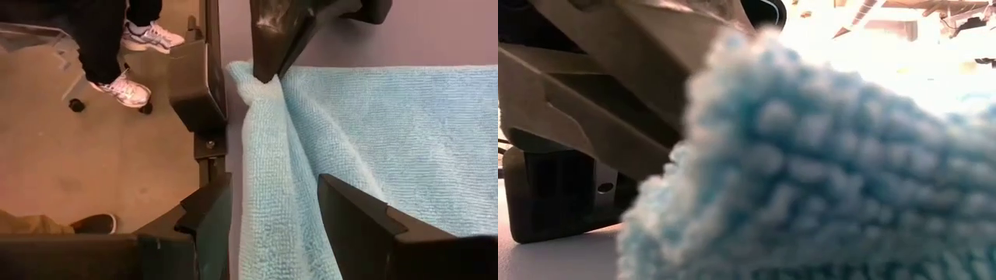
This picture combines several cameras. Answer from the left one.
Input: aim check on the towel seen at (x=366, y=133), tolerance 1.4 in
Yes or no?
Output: No.
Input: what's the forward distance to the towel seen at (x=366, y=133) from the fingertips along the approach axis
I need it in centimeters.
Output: The towel seen at (x=366, y=133): 7.7 cm.
